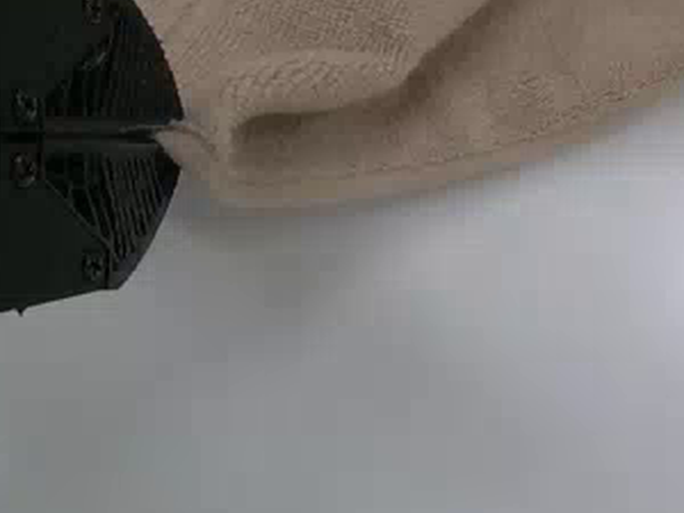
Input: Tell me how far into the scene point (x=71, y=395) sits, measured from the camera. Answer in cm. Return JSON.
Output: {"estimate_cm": 24.5}
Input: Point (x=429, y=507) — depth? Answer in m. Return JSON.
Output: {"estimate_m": 0.263}
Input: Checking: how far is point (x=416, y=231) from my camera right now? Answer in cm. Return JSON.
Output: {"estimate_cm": 28.2}
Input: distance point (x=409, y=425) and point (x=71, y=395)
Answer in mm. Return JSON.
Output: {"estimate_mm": 91}
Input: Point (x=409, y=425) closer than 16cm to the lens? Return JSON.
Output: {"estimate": false}
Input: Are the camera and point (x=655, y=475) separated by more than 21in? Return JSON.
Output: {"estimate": false}
